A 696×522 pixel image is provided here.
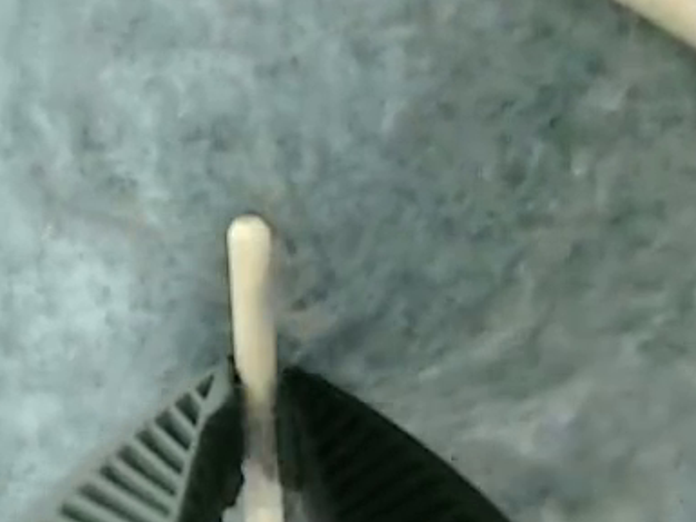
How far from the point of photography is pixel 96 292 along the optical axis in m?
0.116

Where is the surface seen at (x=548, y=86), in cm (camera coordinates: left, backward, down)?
(-2.6, -10.6, -2.2)

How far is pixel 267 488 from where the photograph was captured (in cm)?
12.3

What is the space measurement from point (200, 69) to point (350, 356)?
0.045m

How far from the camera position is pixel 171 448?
0.342 ft

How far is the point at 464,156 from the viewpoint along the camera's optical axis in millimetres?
109

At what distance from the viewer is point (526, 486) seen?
0.419 ft

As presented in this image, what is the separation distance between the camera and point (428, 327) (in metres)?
0.118

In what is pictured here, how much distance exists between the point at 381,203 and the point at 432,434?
0.123ft

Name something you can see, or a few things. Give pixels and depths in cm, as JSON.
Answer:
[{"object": "chopstick", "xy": [245, 289], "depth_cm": 11.3}]

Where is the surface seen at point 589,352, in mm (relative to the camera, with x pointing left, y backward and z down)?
(-35, -119, 13)

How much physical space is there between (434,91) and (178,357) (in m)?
0.053

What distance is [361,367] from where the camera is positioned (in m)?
0.120

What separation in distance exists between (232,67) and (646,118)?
0.054 metres

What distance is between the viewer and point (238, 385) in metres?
0.119
